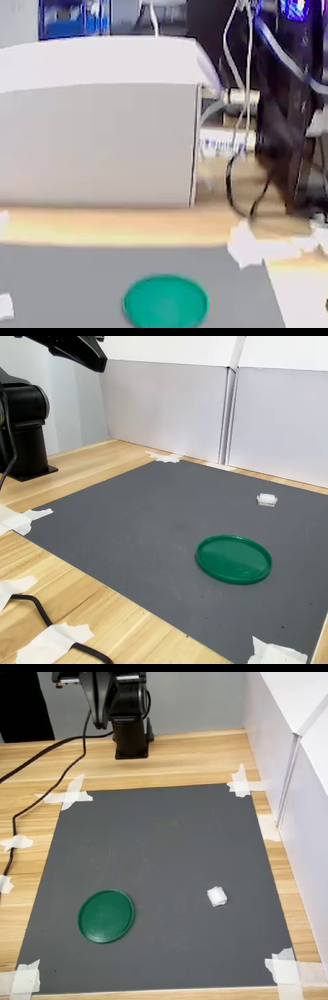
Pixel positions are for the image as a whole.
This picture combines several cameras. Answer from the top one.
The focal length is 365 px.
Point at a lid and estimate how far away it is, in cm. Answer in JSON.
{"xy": [165, 305], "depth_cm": 35.2}
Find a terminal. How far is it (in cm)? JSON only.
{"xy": [4, 305], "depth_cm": 34.2}
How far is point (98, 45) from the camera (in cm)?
46.5
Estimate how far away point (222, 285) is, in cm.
38.2
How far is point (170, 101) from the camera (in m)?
0.437
